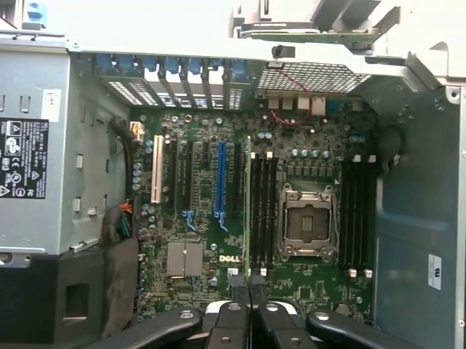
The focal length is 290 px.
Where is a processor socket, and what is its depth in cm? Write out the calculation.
Location: (306, 219)
Endpoints: (305, 255), (309, 192)
Apparent size = sqrt((309 - 305)^2 + (255 - 192)^2) = 63 px
True size ≈ 8.2 cm
Distance from the camera = focal length * true size / apparent size = 290 * 8.2 / 63 = 37.7 cm
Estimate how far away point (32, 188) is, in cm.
22.7
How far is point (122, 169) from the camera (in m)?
0.360
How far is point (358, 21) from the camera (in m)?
0.400
